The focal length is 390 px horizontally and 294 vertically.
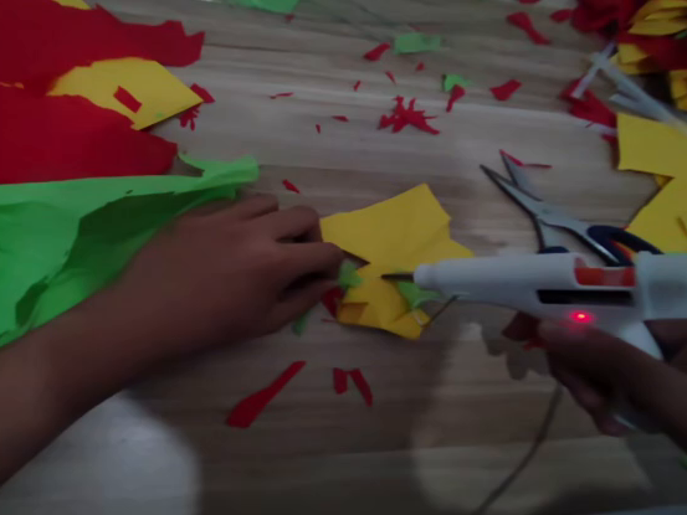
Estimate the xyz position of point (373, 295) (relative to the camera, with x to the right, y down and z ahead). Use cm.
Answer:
(1.6, 3.0, 23.6)

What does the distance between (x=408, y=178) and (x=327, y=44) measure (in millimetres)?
145

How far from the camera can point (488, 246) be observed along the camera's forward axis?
0.296m

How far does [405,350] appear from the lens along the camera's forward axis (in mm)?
249

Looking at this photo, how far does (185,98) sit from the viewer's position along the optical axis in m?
0.236

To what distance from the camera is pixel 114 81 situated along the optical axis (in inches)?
8.42

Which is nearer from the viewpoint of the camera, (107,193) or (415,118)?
(107,193)

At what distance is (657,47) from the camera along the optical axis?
378mm

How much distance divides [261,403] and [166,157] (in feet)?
0.650

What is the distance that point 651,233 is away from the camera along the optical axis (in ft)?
1.131

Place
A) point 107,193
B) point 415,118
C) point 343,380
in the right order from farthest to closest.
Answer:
1. point 415,118
2. point 343,380
3. point 107,193

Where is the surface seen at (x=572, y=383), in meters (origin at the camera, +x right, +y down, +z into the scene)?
(0.099, 0.075, 0.198)

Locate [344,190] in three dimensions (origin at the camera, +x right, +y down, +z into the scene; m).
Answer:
(-0.001, -0.059, 0.265)

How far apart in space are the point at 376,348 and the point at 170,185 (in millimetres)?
171

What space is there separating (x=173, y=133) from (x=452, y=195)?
0.197 metres

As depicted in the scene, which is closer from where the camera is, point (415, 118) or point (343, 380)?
point (343, 380)

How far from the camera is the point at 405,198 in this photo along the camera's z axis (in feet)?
0.872

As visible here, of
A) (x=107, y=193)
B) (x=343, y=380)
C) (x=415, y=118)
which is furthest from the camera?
(x=415, y=118)

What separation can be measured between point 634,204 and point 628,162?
0.043 m

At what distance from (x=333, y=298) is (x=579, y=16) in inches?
15.76

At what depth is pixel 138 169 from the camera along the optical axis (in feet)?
0.692

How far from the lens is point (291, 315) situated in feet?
0.651
